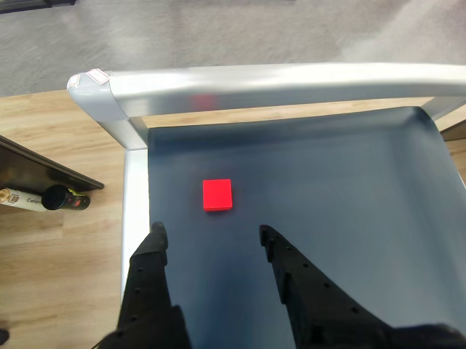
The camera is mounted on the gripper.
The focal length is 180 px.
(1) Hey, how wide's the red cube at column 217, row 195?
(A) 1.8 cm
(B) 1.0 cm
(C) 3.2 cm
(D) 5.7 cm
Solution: C
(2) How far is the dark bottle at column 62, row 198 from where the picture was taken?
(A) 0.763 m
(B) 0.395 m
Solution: A
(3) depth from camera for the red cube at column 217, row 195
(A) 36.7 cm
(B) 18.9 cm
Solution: B
